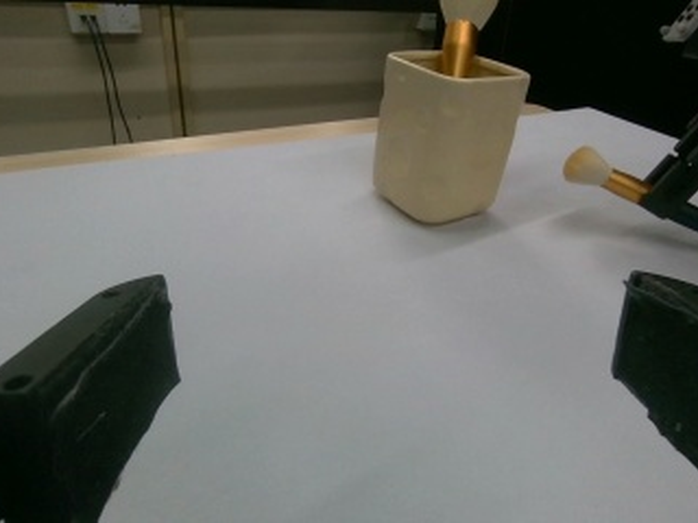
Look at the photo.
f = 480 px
Say the depth of the cup @ [446, 136]. Give it in m.
Answer:
0.310 meters.
Of the spot at [321, 225] and the spot at [278, 166], which is a longer way from the camera?
Answer:
The spot at [278, 166].
Would the spot at [489, 391] be farther from the viewpoint than the spot at [345, 282]? Answer yes or no.
Answer:
No.
